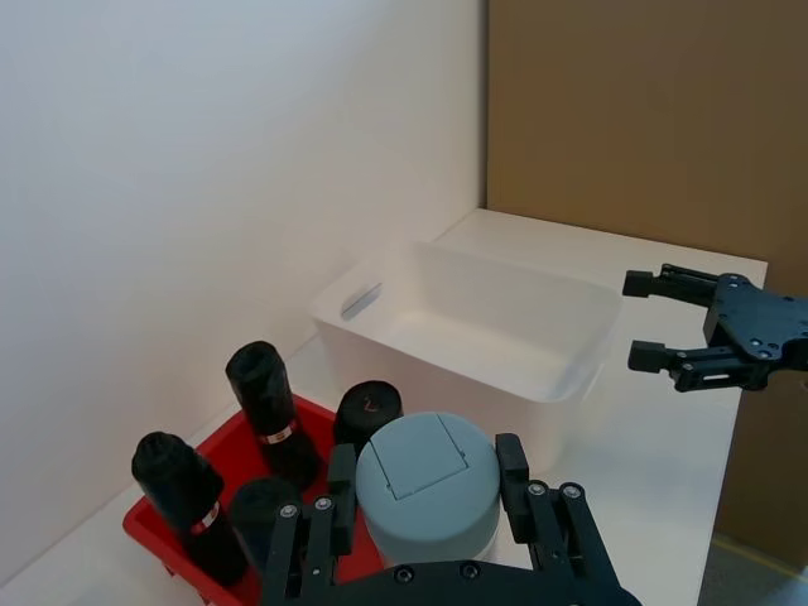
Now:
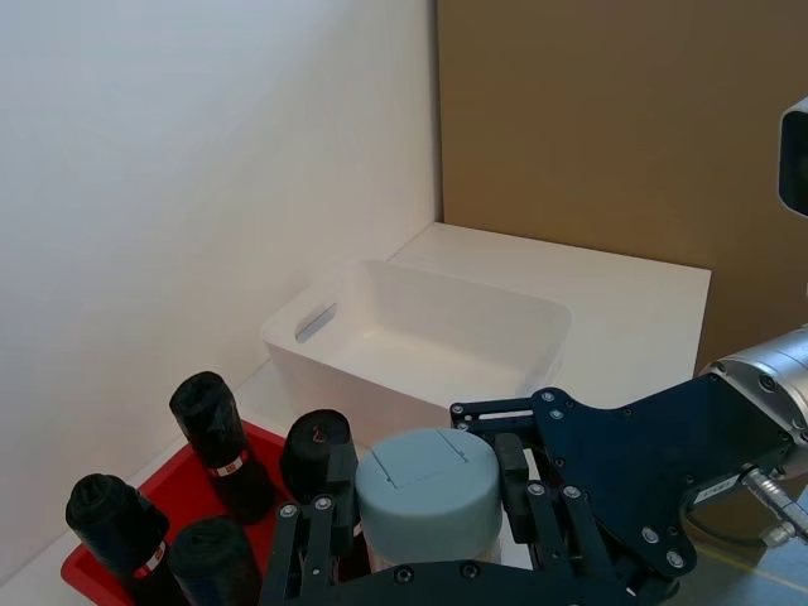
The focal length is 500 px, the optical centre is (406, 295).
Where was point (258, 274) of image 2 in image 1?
[305, 252]
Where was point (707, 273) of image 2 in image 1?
[763, 264]
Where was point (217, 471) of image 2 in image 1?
[268, 438]
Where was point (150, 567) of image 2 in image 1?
[206, 524]
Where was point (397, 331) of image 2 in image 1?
[439, 313]
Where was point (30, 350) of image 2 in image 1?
[96, 315]
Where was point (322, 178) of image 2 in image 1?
[370, 159]
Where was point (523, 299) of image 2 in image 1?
[571, 284]
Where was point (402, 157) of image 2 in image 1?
[448, 140]
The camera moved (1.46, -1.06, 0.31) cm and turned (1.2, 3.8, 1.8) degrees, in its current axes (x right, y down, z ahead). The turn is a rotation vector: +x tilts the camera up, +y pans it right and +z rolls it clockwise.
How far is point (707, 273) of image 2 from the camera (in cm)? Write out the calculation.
Match in image 1: (763, 264)
Lens distortion: small
Without the rotation = (763, 264) rotated by (-1.2, -3.8, -1.8) degrees = (714, 265)
Parallax in y = 265 - 273 = -8 px, too small to triangulate
Estimated depth: about 77.4 cm
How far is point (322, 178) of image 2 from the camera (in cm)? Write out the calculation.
Match in image 1: (370, 159)
Lens distortion: small
Without the rotation = (370, 159) rotated by (-1.2, -3.8, -1.8) degrees = (333, 171)
Parallax in x = 333 - 322 = 11 px
Pixels from centre = 333 - 406 = -73 px
Depth = (focal length * move right - pixels from centre * move ahead) / parallax = (500 * 1.46 - (-73) * 0.31) / 11 = (730 - (-22.63)) / 11 = 752.63 / 11 = 68.4 cm
